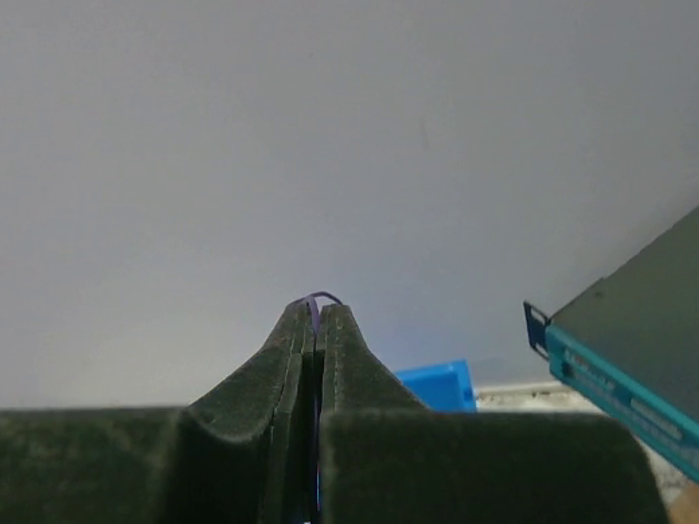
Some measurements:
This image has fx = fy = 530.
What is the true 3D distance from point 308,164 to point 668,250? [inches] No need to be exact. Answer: ~10 inches
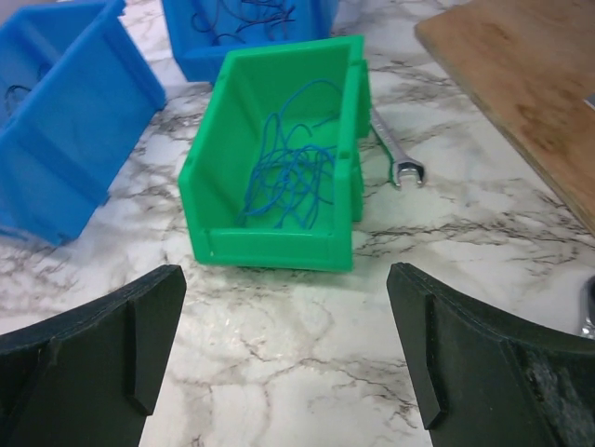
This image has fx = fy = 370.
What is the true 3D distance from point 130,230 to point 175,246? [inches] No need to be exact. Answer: ~2 inches
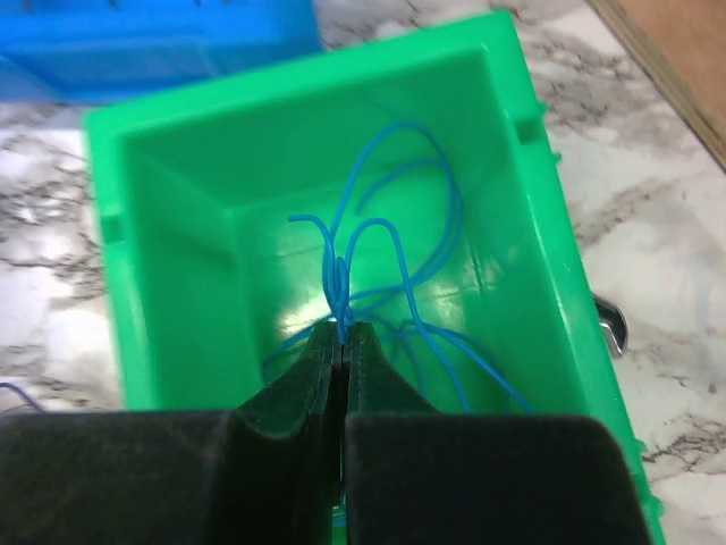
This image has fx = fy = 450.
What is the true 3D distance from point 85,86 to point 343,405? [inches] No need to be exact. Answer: ~7 inches
